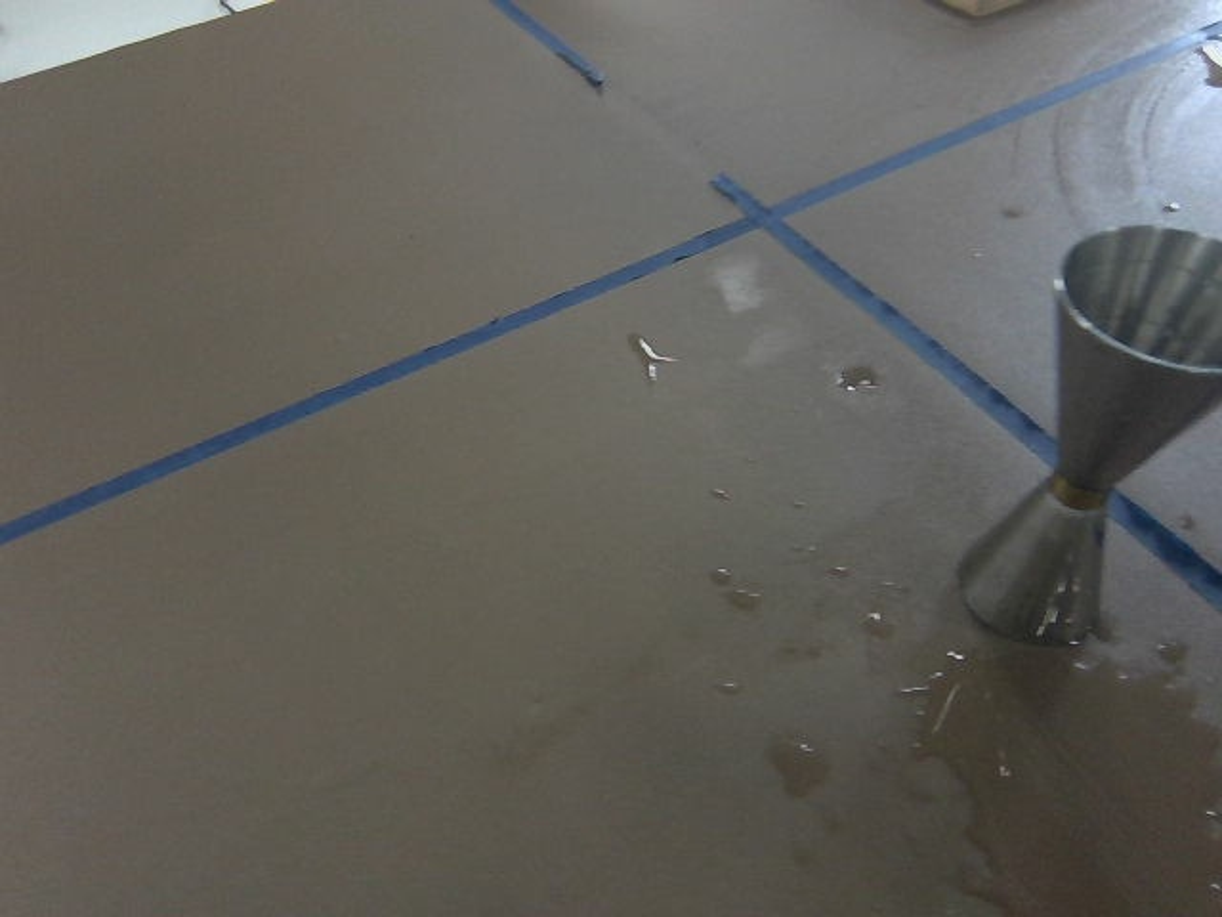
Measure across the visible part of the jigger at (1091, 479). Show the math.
True size ≈ 12.0 cm
Edges: (1038, 640), (1174, 230)
Size in the image = sqrt((1174 - 1038)^2 + (640 - 230)^2) = 432 px
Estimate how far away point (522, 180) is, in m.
0.442
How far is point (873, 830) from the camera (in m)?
0.235
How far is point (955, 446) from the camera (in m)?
0.314
